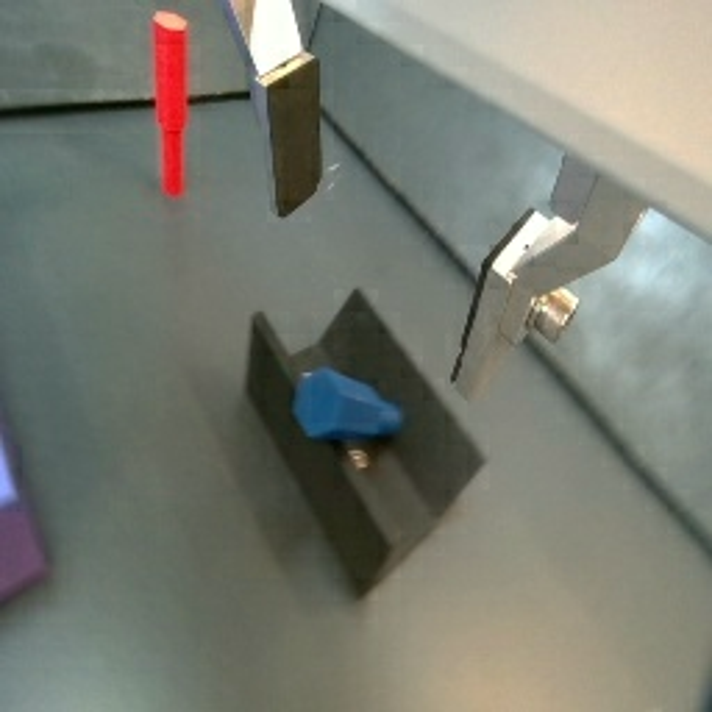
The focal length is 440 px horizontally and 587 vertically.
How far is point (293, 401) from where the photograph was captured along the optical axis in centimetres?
22.8

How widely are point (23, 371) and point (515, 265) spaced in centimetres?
26.0

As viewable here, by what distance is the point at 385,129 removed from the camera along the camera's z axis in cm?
46.4

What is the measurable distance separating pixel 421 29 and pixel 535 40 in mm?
20

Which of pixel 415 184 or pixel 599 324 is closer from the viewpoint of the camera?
pixel 599 324

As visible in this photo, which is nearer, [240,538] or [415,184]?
[240,538]

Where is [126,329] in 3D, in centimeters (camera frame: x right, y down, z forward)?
(-14.0, -1.4, 27.4)

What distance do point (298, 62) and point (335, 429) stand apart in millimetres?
103

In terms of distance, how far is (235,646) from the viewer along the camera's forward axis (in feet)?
0.648

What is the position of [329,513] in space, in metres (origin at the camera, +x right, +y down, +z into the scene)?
(-0.009, 0.060, 0.227)

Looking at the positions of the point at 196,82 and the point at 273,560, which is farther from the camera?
the point at 196,82

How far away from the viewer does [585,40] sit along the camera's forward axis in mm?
61

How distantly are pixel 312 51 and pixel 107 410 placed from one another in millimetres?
419

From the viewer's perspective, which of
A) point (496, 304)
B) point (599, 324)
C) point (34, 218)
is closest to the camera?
point (496, 304)

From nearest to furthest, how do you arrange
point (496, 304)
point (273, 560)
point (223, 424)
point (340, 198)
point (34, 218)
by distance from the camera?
point (496, 304) → point (273, 560) → point (223, 424) → point (34, 218) → point (340, 198)

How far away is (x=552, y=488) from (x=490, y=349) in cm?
22.2

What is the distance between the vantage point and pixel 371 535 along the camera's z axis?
0.201 meters

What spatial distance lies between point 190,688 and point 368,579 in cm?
8.6

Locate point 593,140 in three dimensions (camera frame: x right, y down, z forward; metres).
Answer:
(0.037, -0.024, 0.064)

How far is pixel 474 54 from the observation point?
0.233ft

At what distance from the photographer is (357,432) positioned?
0.202m

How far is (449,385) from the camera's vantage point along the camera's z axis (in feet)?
1.067

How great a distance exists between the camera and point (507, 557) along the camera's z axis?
260 millimetres
